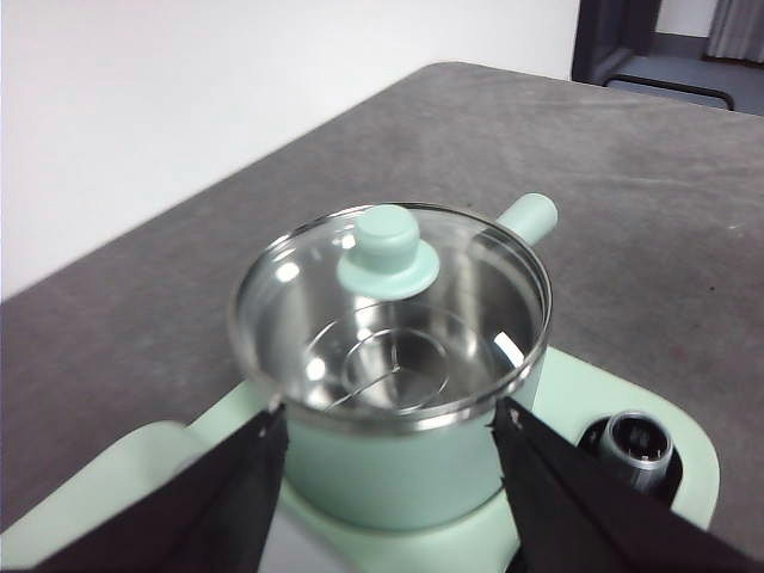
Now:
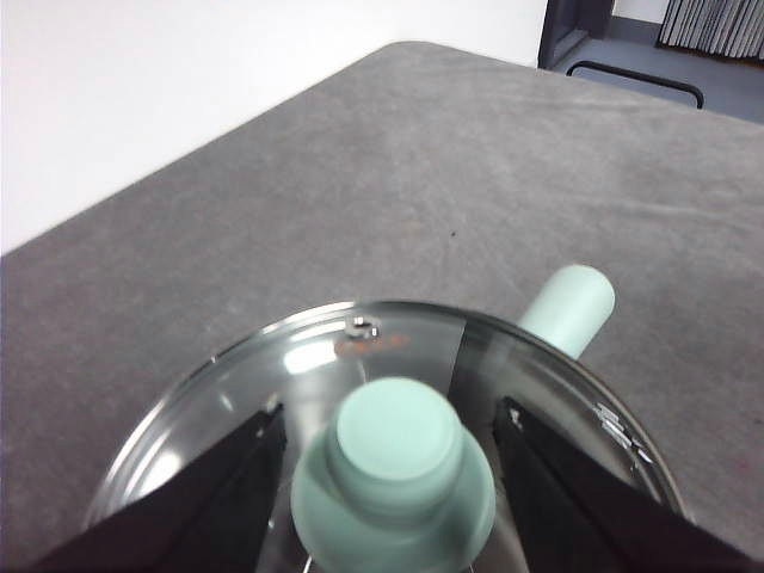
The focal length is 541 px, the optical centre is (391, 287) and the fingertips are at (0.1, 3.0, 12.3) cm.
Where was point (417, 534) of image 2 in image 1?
[397, 274]
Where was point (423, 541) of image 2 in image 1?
[401, 277]
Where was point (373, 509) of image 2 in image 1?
[374, 252]
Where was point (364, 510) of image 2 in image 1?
[370, 255]
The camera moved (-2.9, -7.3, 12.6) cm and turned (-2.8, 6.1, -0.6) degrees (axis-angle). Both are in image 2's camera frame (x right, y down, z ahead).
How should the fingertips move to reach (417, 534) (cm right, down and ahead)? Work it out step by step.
Same point in image 1: (397, 274)
Lens distortion: small
Without the rotation = (397, 274) rotated by (2.8, -6.1, 0.6) degrees = (339, 247)
Parallax in y = 247 - 534 = -287 px
Pixels from centre = 247 - 287 = -40 px
Depth = (focal length * move down - pixels from centre * move ahead) / parallax = (541 * (-7.3) - (-40) * 12.6) / (-287) = (-3949.3 - (-504)) / (-287) = -3445.3 / (-287) = 12.0 cm
Right of the camera = (x - centre x) * depth / focal length = (417 - 391) * 12.0 / 541 = 0.6 cm
Down from the camera = (y - centre y) * depth / focal length = (534 - 287) * 12.0 / 541 = 5.5 cm
From the fingertips = (right, down, depth) - fingertips = (0.6, 5.5, 12.0) - (0.1, 3.0, 12.3) = (0.5, 2.5, -0.3) cm
Between the fingers? no
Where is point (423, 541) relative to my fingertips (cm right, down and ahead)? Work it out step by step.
Same point in image 1: (401, 277)
Lens distortion: small
Without the rotation = (401, 277) rotated by (2.8, -6.1, 0.6) degrees = (343, 250)
Parallax in y = 250 - 541 = -291 px
Pixels from centre = 250 - 287 = -37 px
Depth = (focal length * move down - pixels from centre * move ahead) / parallax = (541 * (-7.3) - (-37) * 12.6) / (-291) = (-3949.3 - (-466.2)) / (-291) = -3483.1 / (-291) = 12.0 cm
Right of the camera = (x - centre x) * depth / focal length = (423 - 391) * 12.0 / 541 = 0.7 cm
Down from the camera = (y - centre y) * depth / focal length = (541 - 287) * 12.0 / 541 = 5.6 cm
From the fingertips = (right, down, depth) - fingertips = (0.7, 5.6, 12.0) - (0.1, 3.0, 12.3) = (0.6, 2.6, -0.3) cm
Between the fingers? no
